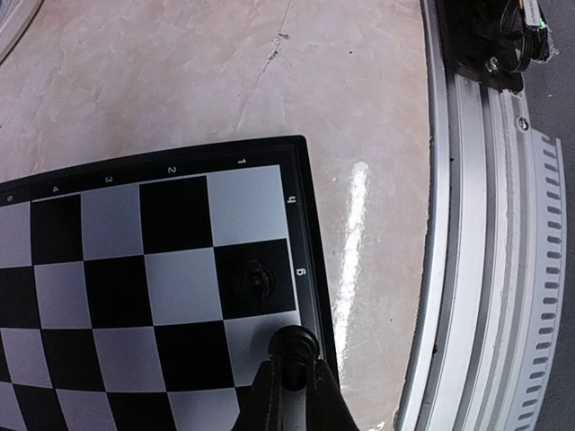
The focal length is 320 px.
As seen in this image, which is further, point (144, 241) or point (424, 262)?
point (424, 262)

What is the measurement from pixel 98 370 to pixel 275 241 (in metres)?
0.104

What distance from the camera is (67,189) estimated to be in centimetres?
12.7

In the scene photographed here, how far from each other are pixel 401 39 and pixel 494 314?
18.6 cm

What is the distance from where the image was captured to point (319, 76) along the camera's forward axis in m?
0.167

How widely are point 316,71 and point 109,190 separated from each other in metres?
0.127

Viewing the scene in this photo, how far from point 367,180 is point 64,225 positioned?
154 millimetres

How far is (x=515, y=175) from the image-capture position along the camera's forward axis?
173mm

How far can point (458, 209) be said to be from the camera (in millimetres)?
166

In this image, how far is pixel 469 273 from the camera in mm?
161

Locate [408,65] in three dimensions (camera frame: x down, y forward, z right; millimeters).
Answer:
(-96, 176, 76)

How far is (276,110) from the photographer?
16.1 centimetres

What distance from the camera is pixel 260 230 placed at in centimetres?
13.5

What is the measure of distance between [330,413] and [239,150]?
0.111 metres

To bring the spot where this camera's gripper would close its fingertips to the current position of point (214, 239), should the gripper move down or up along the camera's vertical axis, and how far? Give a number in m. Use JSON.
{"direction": "up", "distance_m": 0.041}

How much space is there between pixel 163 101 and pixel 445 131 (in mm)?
164

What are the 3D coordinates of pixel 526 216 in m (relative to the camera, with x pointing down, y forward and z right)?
(0.001, 0.170, 0.158)

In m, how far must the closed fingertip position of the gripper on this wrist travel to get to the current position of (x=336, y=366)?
0.046

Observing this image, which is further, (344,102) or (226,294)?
(344,102)

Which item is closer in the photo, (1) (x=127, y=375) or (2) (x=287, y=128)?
(1) (x=127, y=375)

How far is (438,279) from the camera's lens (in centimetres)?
15.9

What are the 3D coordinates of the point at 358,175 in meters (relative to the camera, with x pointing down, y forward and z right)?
(-0.021, 0.161, 0.036)

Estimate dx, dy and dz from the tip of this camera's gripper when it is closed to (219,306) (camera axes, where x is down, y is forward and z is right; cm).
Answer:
(-1.2, 3.4, -3.0)

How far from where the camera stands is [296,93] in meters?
0.164

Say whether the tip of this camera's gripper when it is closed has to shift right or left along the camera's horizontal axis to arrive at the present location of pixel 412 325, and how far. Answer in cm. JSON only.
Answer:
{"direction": "right", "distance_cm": 6.5}
